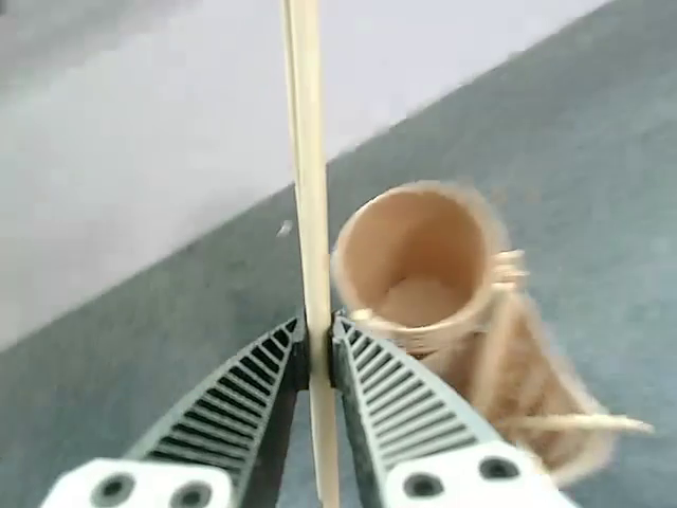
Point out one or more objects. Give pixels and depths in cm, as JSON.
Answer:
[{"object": "cups", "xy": [418, 270], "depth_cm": 29.2}]

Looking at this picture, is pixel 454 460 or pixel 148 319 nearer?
pixel 454 460

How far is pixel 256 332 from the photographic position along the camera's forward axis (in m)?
0.425

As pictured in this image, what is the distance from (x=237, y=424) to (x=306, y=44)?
0.079 meters

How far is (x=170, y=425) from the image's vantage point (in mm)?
89

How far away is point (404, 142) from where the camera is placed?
19.21 inches

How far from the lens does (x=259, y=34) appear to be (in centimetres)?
36.5

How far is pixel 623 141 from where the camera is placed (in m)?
0.428

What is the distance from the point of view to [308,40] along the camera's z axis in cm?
10.3

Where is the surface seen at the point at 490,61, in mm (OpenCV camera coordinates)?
(158, -199, 496)

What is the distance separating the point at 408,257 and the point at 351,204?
19.5 cm

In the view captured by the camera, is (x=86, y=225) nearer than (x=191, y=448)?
No

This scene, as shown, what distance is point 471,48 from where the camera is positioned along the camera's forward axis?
0.472 metres

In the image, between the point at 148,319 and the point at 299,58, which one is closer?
the point at 299,58

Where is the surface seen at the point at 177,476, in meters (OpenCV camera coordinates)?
(-0.025, 0.034, 0.073)

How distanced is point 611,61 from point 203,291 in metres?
0.459

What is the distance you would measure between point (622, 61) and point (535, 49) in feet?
0.275

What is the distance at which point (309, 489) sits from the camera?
35.2 cm
